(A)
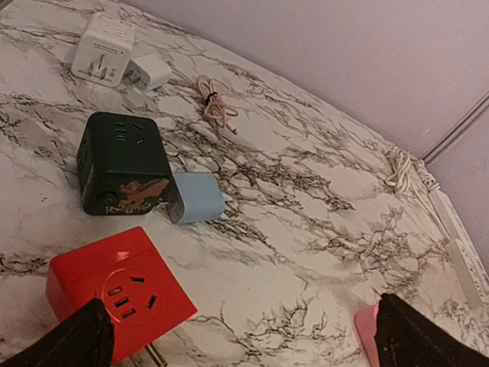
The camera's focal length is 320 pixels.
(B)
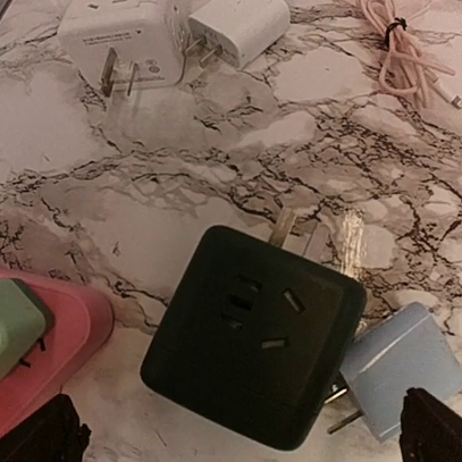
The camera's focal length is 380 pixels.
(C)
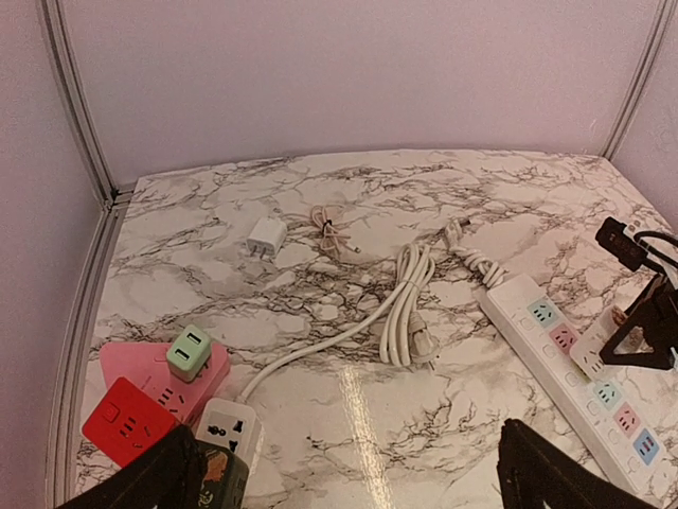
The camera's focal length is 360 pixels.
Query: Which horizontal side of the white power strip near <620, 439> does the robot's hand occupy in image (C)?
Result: Left.
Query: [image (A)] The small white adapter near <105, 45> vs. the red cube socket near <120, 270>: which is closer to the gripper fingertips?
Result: The red cube socket.
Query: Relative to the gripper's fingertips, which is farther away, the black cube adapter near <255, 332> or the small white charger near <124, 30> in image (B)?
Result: The small white charger.
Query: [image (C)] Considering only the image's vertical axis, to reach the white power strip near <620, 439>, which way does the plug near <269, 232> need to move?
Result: Down.
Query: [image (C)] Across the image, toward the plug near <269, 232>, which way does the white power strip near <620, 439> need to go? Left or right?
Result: Left.
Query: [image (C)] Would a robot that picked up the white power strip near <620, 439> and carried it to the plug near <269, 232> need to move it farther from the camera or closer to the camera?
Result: Farther.
